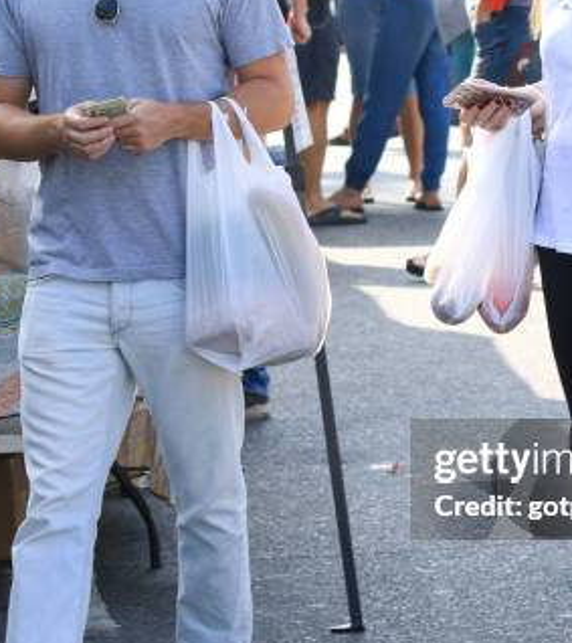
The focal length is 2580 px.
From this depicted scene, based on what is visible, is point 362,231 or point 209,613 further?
point 362,231

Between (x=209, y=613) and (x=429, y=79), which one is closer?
(x=209, y=613)

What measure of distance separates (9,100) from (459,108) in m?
0.97

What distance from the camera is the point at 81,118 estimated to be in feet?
16.6

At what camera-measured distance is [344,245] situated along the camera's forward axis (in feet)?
42.2

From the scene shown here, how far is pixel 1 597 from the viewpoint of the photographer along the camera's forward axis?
22.5ft

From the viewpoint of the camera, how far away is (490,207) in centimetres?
545

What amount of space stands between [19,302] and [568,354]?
1.58 m

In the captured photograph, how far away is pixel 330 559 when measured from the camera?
7154 millimetres

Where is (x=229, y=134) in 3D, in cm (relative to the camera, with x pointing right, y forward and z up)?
(-11, 521, 38)

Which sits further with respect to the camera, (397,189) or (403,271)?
(397,189)

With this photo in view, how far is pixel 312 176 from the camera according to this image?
13.3m

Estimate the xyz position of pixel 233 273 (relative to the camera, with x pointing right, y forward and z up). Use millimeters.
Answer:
(-106, 5204, 96)

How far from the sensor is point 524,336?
33.8ft

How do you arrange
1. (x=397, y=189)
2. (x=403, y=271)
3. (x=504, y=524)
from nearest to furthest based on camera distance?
(x=504, y=524), (x=403, y=271), (x=397, y=189)

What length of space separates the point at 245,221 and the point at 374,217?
8.54 metres

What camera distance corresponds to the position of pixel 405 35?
1343 cm

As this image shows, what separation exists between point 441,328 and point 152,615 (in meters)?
4.15

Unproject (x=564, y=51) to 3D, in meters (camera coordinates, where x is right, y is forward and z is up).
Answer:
(0.57, 5.28, 0.55)

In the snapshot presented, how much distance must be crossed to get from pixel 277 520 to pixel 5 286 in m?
1.54

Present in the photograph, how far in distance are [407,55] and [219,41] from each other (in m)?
8.23

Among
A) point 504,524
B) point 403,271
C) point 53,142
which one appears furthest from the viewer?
point 403,271

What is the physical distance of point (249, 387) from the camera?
890cm
